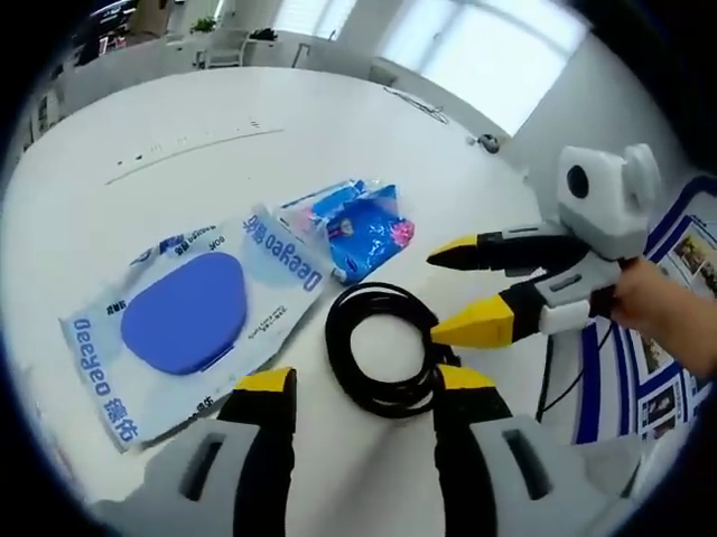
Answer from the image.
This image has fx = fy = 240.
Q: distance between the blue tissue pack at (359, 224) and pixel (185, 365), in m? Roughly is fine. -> 0.21 metres
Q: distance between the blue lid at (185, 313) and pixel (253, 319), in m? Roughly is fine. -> 0.05 metres
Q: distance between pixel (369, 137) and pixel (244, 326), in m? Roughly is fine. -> 0.44 metres
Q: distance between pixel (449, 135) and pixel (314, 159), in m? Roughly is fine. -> 0.81 metres
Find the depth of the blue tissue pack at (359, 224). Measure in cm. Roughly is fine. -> 25 centimetres
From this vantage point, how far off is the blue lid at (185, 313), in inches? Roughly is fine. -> 5 inches
